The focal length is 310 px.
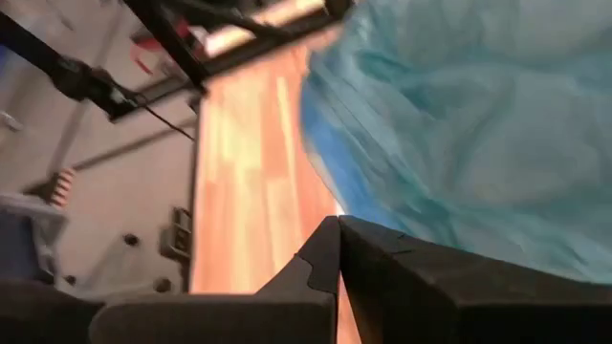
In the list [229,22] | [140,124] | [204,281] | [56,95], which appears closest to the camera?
[204,281]

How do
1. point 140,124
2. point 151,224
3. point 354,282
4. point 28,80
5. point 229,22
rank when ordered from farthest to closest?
point 28,80 → point 140,124 → point 151,224 → point 229,22 → point 354,282

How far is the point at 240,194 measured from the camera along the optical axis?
534mm

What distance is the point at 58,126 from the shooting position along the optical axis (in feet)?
8.772

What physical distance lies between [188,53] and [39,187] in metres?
2.356

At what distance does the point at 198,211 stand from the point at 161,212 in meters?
1.265

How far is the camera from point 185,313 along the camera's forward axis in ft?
0.120

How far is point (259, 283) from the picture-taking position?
0.437 metres

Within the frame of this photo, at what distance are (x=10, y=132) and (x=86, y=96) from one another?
3.252 m

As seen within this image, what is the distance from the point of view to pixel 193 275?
48.2 cm

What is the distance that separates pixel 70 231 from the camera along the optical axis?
1.854 metres

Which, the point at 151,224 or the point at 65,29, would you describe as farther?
the point at 65,29

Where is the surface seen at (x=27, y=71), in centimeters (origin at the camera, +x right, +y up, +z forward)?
(-331.5, 121.3, 362.8)

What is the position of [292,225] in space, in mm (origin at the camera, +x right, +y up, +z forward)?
(-24, -77, 468)

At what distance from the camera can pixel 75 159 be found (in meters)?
2.290

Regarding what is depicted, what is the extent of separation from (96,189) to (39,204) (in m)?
0.931

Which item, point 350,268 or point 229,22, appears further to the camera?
point 229,22

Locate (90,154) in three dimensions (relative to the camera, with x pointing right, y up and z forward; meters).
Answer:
(-1.589, 0.142, 2.243)

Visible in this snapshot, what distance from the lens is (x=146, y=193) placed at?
178.4 cm

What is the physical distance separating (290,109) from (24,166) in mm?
2985

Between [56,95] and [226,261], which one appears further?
[56,95]

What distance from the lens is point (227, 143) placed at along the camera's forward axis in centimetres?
61.4

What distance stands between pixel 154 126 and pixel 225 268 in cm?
195.3
